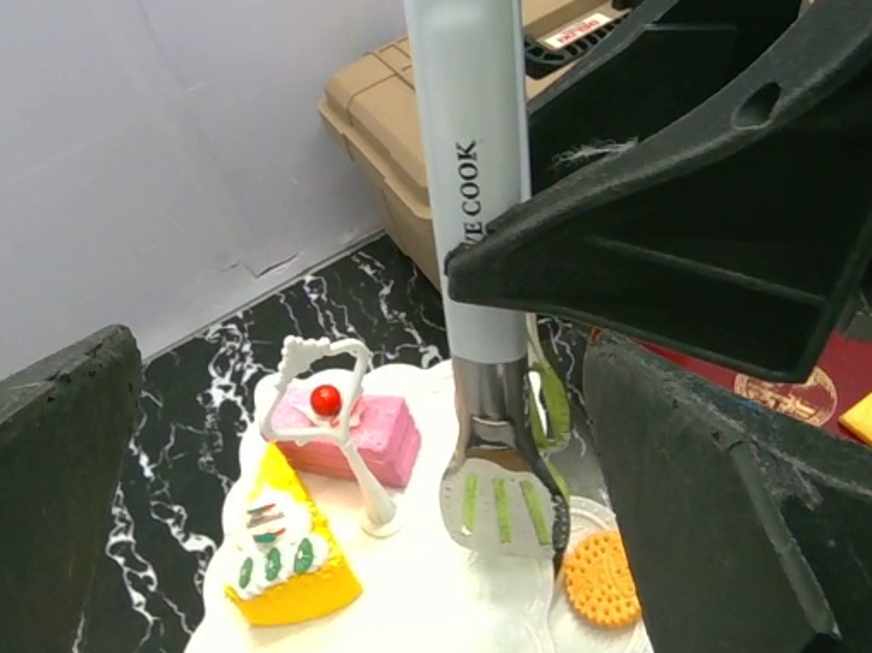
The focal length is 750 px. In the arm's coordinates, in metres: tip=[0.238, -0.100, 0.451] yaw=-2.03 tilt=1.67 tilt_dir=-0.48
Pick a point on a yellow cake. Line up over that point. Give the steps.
Yellow cake: at (291, 585)
Spot straight below the gripper: (487, 640)
Offset right in the image ≈ -0.070 m
Offset up in the image ≈ 0.020 m
Image right, in the arm's axes = (cos(yaw), sin(yaw)) = (cos(-2.03), sin(-2.03)) = (-0.443, -0.896)
Image up, in the arm's axes = (-sin(yaw), cos(yaw)) = (0.896, -0.443)
Move = offset right × image right + offset up × image up = -0.070 × (-0.443, -0.896) + 0.020 × (0.896, -0.443) = (0.049, 0.054) m
New position = tip + move = (0.238, -0.100) + (0.049, 0.054) = (0.287, -0.046) m
Distance to move = √(0.049² + 0.054²) = 0.073 m
Lined up already (within 0.02 m)? 0.073 ≥ 0.02, so no
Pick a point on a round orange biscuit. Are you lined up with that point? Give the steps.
Round orange biscuit: at (601, 588)
Spot straight below the gripper: (487, 640)
Offset right in the image ≈ 0.049 m
Offset up in the image ≈ 0.059 m
Image right, in the arm's axes = (cos(yaw), sin(yaw)) = (cos(-2.03), sin(-2.03)) = (-0.443, -0.896)
Image up, in the arm's axes = (-sin(yaw), cos(yaw)) = (0.896, -0.443)
Move = offset right × image right + offset up × image up = 0.049 × (-0.443, -0.896) + 0.059 × (0.896, -0.443) = (0.031, -0.070) m
New position = tip + move = (0.238, -0.100) + (0.031, -0.070) = (0.269, -0.170) m
Distance to move = √(0.031² + (-0.070)²) = 0.077 m
Lined up (within 0.02 m)? 0.077 ≥ 0.02, so no
